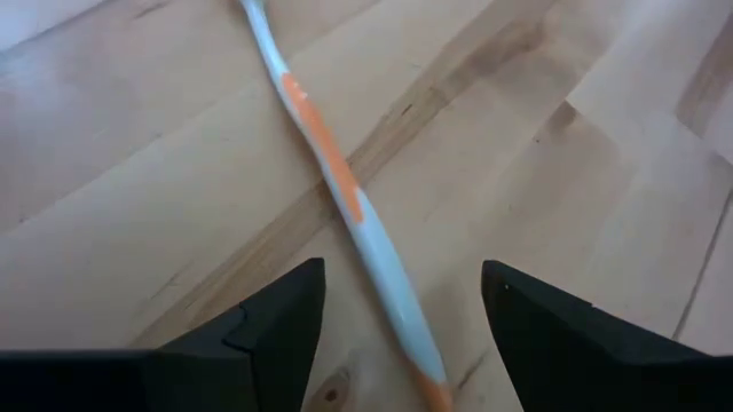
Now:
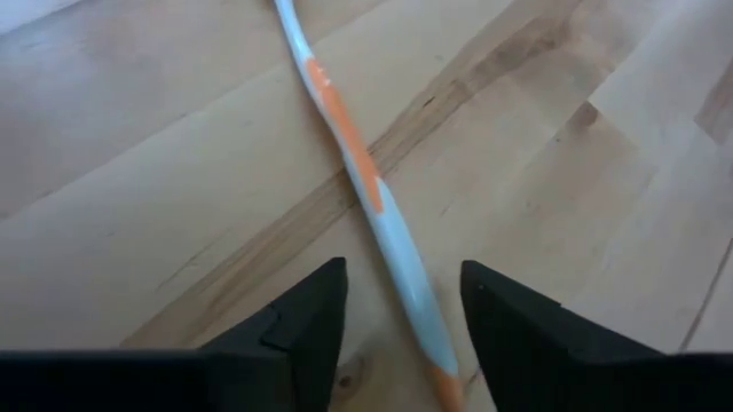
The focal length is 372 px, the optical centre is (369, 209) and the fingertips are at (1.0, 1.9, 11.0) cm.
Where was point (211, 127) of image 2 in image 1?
[190, 149]
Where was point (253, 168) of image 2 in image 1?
[233, 186]
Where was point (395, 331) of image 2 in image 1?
[381, 339]
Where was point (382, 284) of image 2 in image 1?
[366, 294]
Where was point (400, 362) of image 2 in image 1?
[386, 370]
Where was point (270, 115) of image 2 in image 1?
[248, 131]
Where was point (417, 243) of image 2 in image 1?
[399, 251]
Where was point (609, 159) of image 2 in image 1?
[589, 157]
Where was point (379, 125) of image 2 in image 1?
[358, 135]
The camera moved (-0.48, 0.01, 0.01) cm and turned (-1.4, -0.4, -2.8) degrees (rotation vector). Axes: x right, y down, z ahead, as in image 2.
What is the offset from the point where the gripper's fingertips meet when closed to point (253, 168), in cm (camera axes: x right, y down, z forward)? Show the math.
Match in image 1: (233, 186)
Lens distortion: small
With the camera's turn undone = (233, 186) rotated by (1.4, 0.4, 2.8) degrees = (237, 170)
Parallax in x = 237 - 253 = -16 px
Pixels from centre = 237 - 369 = -132 px
Depth = (focal length * move right - pixels from centre * move ahead) / parallax = (372 * (-0.48) - (-132) * 0.01) / (-16) = (-178.56 - (-1.32)) / (-16) = -177.24 / (-16) = 11.1 cm
Right of the camera = (x - centre x) * depth / focal length = (253 - 369) * 11.1 / 372 = -3.5 cm
Down from the camera = (y - centre y) * depth / focal length = (168 - 209) * 11.1 / 372 = -1.2 cm
Offset = (right, down, depth) - fingertips = (-3.5, -1.2, 11.1) - (1.0, 1.9, 11.0) = (-4.5, -3.1, 0.1) cm
Between the fingers? no
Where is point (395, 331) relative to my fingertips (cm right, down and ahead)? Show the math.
Match in image 1: (381, 339)
Lens distortion: small
With the camera's turn undone = (381, 339) rotated by (1.4, 0.4, 2.8) degrees = (377, 329)
Parallax in x = 377 - 395 = -18 px
Pixels from centre = 377 - 369 = 8 px
Depth = (focal length * move right - pixels from centre * move ahead) / parallax = (372 * (-0.48) - 8 * 0.01) / (-18) = (-178.56 - 0.08) / (-18) = -178.64 / (-18) = 9.9 cm
Right of the camera = (x - centre x) * depth / focal length = (395 - 369) * 9.9 / 372 = 0.7 cm
Down from the camera = (y - centre y) * depth / focal length = (331 - 209) * 9.9 / 372 = 3.2 cm
Offset = (right, down, depth) - fingertips = (0.7, 3.2, 9.9) - (1.0, 1.9, 11.0) = (-0.3, 1.3, -1.1) cm
Between the fingers? yes
